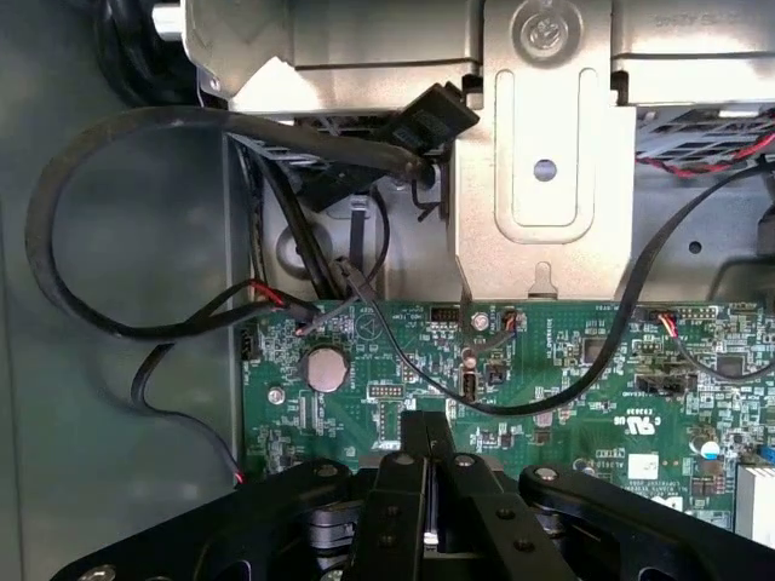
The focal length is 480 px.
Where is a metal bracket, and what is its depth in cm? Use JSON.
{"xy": [690, 18], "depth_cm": 12.5}
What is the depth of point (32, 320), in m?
0.11
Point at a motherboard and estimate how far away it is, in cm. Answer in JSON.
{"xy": [581, 364], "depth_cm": 21.3}
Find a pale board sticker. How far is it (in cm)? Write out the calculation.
Pixel: (642, 465)
Edge pixels: (627, 467), (659, 467)
Apparent span = 659 − 627 = 32 px
True span ≈ 1.4 cm
Depth = focal length × true span ÷ apparent span = 480 × 1.4 ÷ 32 = 21.0 cm
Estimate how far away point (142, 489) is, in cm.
15.0
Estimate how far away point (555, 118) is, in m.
0.13
